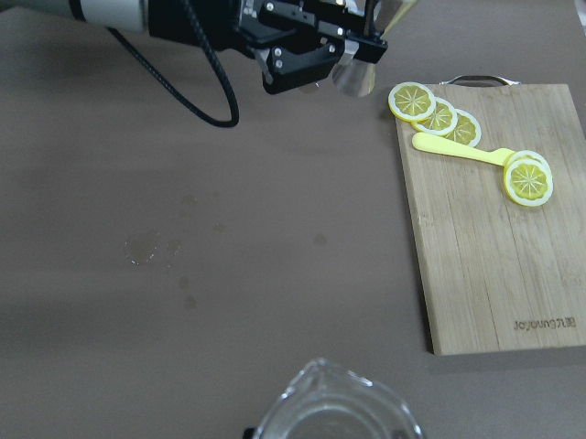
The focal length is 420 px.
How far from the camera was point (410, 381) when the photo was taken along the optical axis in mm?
433

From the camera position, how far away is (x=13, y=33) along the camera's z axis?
1.765ft

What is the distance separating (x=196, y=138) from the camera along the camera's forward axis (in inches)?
19.99

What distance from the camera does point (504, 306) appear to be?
45.2cm

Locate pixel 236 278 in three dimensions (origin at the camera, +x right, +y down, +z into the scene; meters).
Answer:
(-0.062, 0.065, 0.454)

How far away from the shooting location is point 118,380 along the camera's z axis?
1.349 ft

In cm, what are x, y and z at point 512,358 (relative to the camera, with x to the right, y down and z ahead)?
(23.2, 15.0, 44.9)

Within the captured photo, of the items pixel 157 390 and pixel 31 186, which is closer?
pixel 157 390

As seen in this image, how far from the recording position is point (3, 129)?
19.34 inches

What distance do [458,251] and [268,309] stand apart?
8.60 inches

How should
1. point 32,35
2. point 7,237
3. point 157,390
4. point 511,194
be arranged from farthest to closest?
point 32,35 > point 511,194 > point 7,237 > point 157,390

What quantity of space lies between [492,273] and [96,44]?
55.5 centimetres

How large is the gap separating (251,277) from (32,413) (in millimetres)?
240

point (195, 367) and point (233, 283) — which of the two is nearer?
point (195, 367)

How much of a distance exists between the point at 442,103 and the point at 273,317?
0.33 metres

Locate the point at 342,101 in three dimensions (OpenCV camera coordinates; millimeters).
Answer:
(62, -149, 542)

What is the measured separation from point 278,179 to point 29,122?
0.988ft

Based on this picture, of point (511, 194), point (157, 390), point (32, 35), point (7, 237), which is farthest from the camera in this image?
point (32, 35)

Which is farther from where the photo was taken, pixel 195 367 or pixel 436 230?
pixel 436 230

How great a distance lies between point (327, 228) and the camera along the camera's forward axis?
0.48 metres

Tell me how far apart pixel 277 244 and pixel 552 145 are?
1.197 feet

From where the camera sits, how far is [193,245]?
1.519 feet

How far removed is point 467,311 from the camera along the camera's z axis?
0.45 meters
